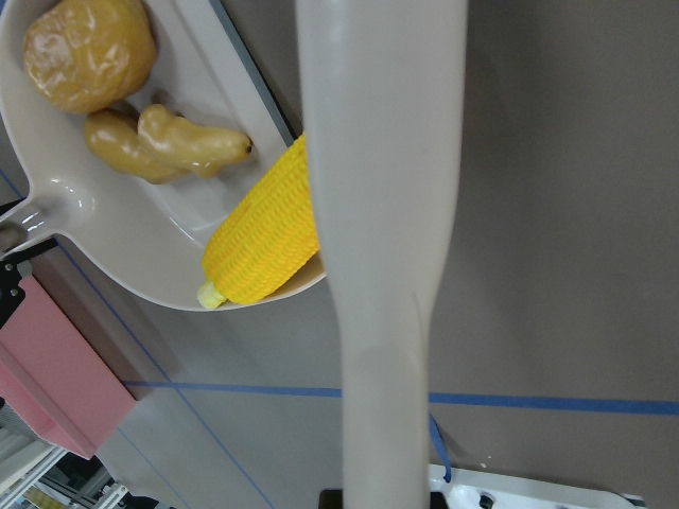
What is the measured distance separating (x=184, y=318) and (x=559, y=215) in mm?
397

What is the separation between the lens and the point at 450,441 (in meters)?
0.381

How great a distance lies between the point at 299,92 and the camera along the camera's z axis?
0.870ft

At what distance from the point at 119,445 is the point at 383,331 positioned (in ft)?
3.715

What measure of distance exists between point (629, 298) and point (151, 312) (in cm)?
47.2

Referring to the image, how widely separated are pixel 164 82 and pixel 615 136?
264mm

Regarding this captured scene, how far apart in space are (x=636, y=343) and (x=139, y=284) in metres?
0.311

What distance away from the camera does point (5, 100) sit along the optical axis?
12.42 inches

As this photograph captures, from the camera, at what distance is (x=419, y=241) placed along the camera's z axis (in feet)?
0.358

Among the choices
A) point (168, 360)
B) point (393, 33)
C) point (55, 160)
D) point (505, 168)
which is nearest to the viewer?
point (393, 33)

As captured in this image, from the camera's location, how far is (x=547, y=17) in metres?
0.185

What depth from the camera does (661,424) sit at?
0.265 metres

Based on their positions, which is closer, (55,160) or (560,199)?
(560,199)

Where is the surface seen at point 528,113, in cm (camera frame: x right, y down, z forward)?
(8.0, -5.9, 20.9)

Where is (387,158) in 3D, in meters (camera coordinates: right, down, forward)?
(0.010, -0.020, 0.106)

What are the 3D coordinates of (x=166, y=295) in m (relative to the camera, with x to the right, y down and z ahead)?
(-0.123, 0.030, 0.347)

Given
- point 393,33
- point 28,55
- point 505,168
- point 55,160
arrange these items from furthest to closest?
1. point 55,160
2. point 28,55
3. point 505,168
4. point 393,33

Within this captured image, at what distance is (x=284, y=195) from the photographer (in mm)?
244

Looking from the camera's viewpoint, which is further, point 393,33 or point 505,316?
point 505,316

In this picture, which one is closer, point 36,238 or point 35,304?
point 36,238

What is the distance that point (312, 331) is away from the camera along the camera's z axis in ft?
1.300

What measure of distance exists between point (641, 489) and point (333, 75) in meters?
0.327

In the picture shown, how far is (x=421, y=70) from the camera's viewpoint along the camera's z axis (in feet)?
0.349
